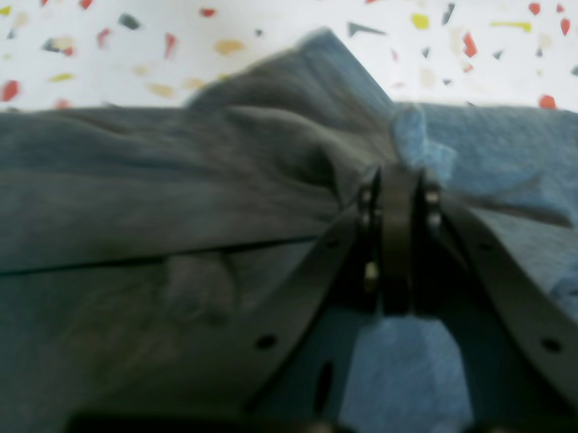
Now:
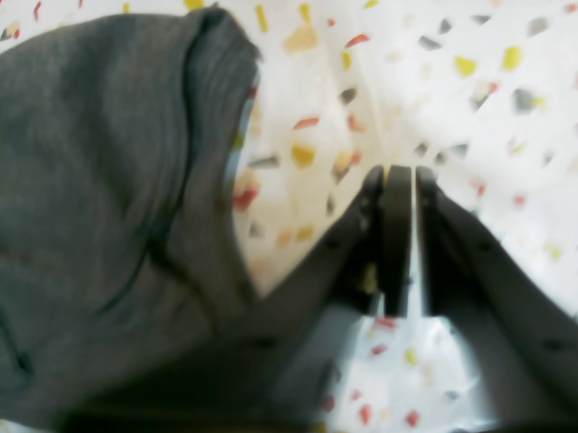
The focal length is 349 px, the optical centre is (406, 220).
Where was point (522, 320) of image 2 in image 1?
on the gripper
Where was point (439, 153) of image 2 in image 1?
hidden
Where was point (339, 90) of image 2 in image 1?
hidden
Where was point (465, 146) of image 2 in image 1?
hidden
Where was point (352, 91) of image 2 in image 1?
hidden
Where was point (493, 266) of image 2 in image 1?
on the gripper
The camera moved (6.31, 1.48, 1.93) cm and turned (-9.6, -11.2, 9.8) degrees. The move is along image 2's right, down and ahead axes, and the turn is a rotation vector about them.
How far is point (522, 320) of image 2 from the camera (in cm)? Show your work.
In image 1: it moves with the camera, so can't triangulate
Depth ≈ 6.2 cm
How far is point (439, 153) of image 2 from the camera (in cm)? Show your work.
In image 1: hidden, so can't triangulate
Depth ≈ 18.6 cm
